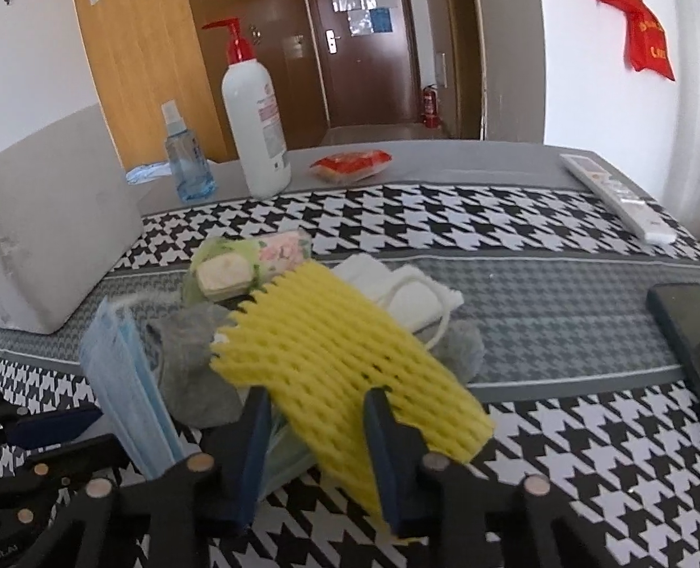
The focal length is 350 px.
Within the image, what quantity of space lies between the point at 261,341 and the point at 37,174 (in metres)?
0.250

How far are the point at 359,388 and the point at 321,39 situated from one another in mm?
3791

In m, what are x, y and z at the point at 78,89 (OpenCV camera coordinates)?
(-1.135, -0.883, 0.981)

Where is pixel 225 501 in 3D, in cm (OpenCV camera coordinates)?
(-2.7, 4.8, 6.3)

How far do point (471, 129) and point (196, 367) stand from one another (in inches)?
108.76

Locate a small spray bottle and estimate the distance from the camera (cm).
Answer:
[186,160], 35.0 cm

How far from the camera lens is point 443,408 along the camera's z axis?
117 mm

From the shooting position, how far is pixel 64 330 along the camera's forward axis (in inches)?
8.52

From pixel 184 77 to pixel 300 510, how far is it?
1494 mm

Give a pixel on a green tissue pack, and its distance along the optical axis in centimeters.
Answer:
(237,262), 20.1 centimeters

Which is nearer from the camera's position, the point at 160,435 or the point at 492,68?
the point at 160,435

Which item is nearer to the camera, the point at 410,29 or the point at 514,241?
the point at 514,241

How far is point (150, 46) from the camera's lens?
992mm

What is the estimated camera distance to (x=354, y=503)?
0.114 m

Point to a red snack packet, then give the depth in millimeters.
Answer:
(350, 165), 332 millimeters

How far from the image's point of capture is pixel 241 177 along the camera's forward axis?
41.2cm

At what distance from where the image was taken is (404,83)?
3.166m

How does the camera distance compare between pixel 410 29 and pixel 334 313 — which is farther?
pixel 410 29

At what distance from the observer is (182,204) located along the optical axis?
377 mm

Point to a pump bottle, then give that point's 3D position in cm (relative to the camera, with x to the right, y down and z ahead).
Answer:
(257, 126), at (-8.5, -15.2, 29.9)

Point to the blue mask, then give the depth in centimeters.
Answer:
(129, 369), 12.0 centimeters

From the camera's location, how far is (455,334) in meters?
0.148

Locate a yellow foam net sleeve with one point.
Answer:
(339,358)
